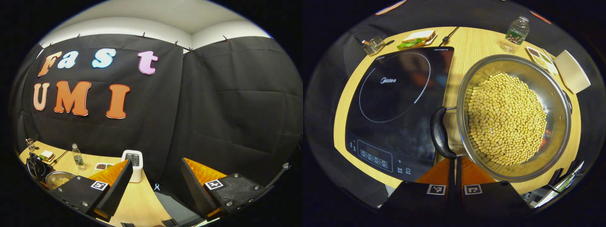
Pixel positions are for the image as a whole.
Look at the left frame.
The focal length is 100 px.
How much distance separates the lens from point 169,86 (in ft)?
2.60

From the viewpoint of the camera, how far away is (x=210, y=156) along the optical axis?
49.6 centimetres

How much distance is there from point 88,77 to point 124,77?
293 millimetres

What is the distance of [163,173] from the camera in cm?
88.1

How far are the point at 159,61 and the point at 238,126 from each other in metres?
0.78

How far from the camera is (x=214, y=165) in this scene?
0.45m

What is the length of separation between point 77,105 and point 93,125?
0.22 m

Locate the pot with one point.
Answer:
(57, 180)

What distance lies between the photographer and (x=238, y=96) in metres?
0.39

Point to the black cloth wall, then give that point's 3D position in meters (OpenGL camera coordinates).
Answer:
(237, 104), at (0.467, 0.062, -0.396)

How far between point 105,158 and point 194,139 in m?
0.71

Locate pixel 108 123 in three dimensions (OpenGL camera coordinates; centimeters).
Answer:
(-31.9, -8.5, -69.9)

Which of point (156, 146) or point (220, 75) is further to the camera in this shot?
point (156, 146)

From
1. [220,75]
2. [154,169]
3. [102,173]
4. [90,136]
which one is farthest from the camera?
[154,169]

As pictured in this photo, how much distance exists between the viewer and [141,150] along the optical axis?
2.607 ft

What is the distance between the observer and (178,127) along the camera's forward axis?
830 millimetres

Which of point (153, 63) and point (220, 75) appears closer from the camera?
point (220, 75)

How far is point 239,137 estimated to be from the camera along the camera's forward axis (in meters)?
0.36

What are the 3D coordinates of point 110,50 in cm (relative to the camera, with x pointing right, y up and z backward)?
(-33.8, 57.7, -61.8)
